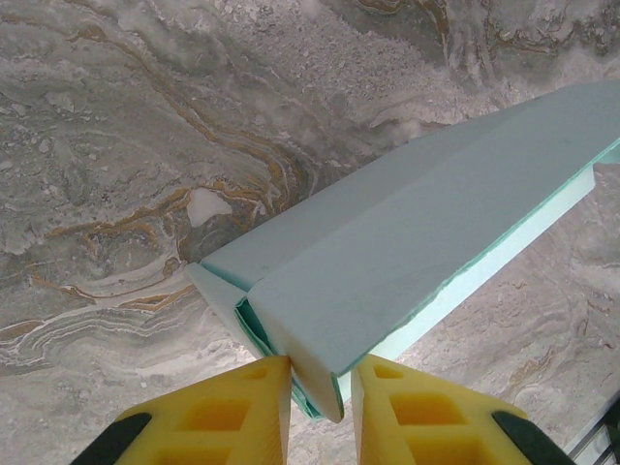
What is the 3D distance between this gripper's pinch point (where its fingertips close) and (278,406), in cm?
2.8

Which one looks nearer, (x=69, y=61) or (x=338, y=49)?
(x=69, y=61)

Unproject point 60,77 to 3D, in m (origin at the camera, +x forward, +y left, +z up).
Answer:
(0.164, 0.111, 0.068)

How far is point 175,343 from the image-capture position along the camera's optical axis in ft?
0.605

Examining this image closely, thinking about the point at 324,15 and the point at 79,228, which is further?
the point at 324,15

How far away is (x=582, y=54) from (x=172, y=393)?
39.9cm

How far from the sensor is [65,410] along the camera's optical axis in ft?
0.542

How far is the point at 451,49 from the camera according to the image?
258 mm

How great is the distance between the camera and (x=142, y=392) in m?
0.178

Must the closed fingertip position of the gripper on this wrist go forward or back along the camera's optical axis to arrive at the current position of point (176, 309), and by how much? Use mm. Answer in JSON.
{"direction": "forward", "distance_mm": 92}

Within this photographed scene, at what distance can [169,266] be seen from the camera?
0.600ft

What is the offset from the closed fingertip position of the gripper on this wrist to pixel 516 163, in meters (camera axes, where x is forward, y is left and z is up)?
(0.016, -0.057, 0.055)

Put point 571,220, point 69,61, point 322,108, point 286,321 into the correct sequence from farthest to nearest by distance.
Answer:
point 571,220 > point 322,108 > point 69,61 > point 286,321

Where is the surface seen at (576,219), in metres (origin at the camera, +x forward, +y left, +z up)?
(0.317, -0.221, 0.012)

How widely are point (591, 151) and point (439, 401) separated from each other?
0.272ft

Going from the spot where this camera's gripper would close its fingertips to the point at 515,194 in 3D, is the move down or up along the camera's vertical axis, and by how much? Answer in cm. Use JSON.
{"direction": "up", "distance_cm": 4.5}

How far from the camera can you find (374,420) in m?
0.061

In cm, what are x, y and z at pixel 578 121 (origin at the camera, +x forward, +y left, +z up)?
(11.6, -8.2, 3.5)

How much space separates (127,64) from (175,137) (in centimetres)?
3.8

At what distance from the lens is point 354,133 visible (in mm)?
226

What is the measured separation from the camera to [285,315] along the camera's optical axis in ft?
0.286

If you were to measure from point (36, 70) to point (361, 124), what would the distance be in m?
0.162

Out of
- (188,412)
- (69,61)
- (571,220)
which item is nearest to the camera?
(188,412)

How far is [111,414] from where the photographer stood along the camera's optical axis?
0.173 meters

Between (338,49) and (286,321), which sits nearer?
(286,321)

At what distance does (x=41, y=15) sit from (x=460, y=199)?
0.611 feet

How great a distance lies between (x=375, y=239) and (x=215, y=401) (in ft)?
0.180
